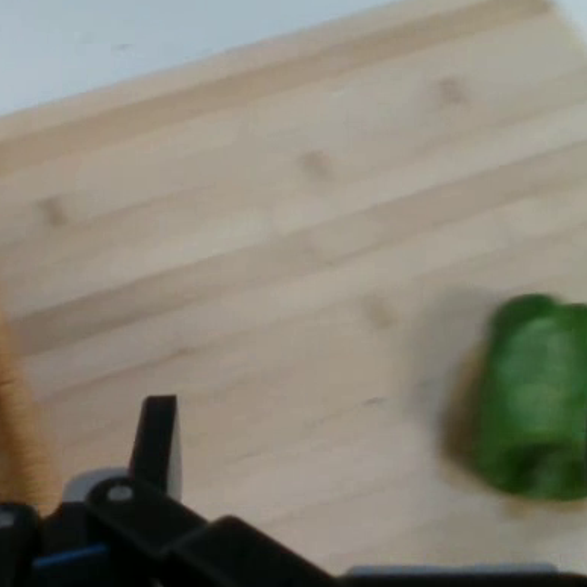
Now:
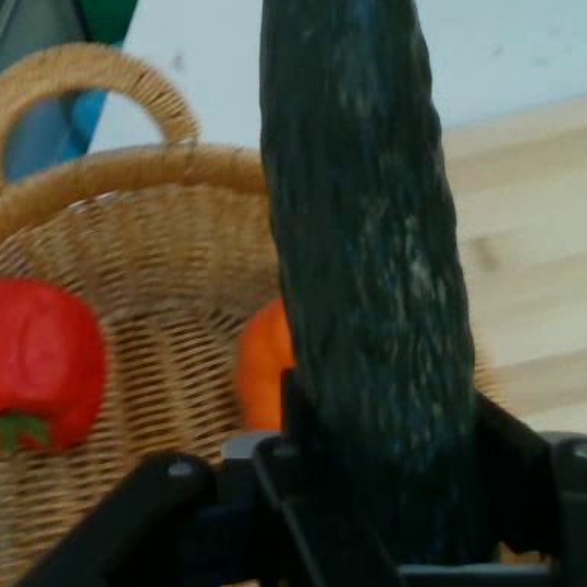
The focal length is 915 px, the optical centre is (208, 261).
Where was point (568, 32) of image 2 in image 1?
[149, 18]
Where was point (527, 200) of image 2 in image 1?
[95, 163]
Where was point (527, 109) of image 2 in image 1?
[105, 86]
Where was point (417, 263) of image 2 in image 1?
out of view
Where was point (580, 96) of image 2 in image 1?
[152, 72]
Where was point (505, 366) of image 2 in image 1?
[63, 303]
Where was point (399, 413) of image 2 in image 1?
out of view
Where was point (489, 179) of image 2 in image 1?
[66, 147]
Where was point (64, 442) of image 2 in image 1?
out of view
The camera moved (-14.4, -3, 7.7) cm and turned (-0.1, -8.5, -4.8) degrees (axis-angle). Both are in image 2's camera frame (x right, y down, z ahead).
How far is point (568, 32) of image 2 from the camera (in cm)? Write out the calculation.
Same point in image 1: (149, 18)
Lens distortion: small
Without the rotation = (149, 18) rotated by (0.1, 8.5, 4.8) degrees = (306, 17)
Disparity in x = 306 − 568 = -262 px
Pixels from centre = 306 − 208 = 98 px
Depth = (focal length × move right − pixels from centre × move ahead) ÷ disparity = (915 × (-14.4) − 98 × 7.7) ÷ (-262) = (-13176 − 754.6) ÷ (-262) = -13930.6 ÷ (-262) = 53.2 cm
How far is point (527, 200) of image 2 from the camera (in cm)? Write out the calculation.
Same point in image 1: (95, 163)
Lens distortion: small
Without the rotation = (95, 163) rotated by (0.1, 8.5, 4.8) degrees = (240, 159)
Disparity in x = 240 − 527 = -287 px
Pixels from centre = 240 − 208 = 32 px
Depth = (focal length × move right − pixels from centre × move ahead) ÷ disparity = (915 × (-14.4) − 32 × 7.7) ÷ (-287) = (-13176 − 246.4) ÷ (-287) = -13422.4 ÷ (-287) = 46.8 cm
